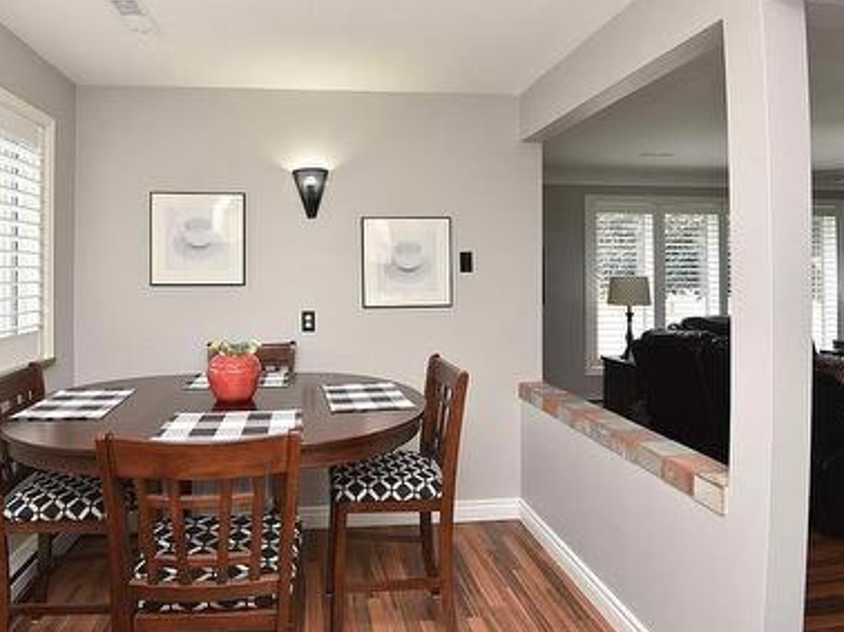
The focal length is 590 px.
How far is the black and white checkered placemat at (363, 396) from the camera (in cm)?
233.0
